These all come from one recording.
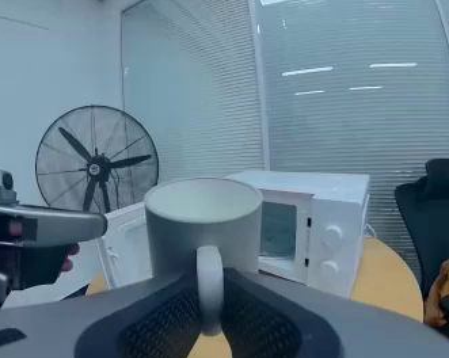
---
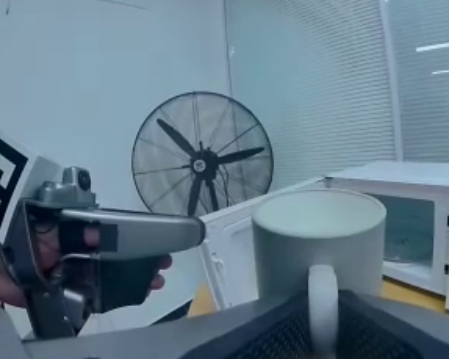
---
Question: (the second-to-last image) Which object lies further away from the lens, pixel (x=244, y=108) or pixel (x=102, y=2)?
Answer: Pixel (x=102, y=2).

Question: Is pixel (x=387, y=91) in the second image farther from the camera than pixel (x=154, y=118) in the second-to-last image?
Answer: No.

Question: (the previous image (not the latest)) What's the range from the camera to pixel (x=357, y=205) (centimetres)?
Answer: About 35.2 cm.

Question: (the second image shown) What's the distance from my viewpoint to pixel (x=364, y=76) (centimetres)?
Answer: About 92.1 cm.

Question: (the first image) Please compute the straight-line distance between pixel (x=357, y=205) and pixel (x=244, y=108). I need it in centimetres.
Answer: About 90.7 cm.

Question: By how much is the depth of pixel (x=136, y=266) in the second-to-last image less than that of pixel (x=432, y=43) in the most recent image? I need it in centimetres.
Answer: 22.5 cm.

